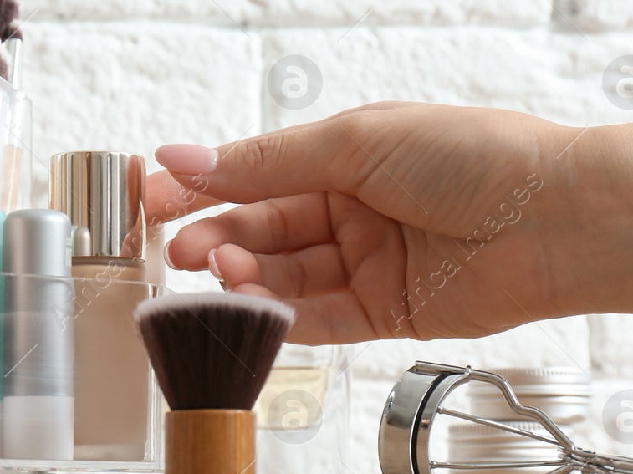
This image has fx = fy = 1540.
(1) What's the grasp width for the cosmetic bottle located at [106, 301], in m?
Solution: I'd put it at 0.028 m.
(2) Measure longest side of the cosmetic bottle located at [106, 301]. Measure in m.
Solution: I'd put the cosmetic bottle located at [106, 301] at 0.118 m.
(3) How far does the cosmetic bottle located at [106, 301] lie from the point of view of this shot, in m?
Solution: The cosmetic bottle located at [106, 301] sits about 0.583 m away.
